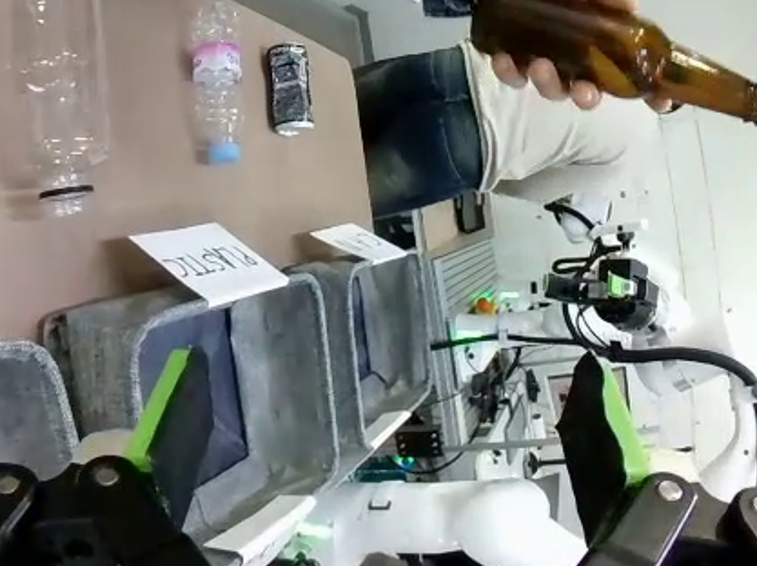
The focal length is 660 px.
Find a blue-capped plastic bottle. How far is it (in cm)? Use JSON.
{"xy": [216, 49], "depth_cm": 65.6}
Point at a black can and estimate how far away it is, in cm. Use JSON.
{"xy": [289, 62], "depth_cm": 81.1}
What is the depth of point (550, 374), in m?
2.49
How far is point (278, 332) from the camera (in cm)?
68.0
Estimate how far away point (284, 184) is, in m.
0.82
